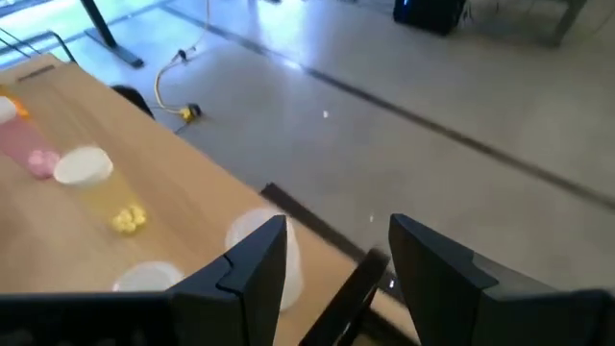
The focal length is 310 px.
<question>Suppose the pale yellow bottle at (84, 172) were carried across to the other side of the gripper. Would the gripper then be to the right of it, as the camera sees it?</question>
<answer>no</answer>
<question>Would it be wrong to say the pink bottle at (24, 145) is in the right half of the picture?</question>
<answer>yes</answer>
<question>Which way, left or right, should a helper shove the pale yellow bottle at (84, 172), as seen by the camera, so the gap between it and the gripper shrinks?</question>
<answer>right</answer>
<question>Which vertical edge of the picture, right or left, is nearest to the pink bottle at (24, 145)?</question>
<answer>left</answer>
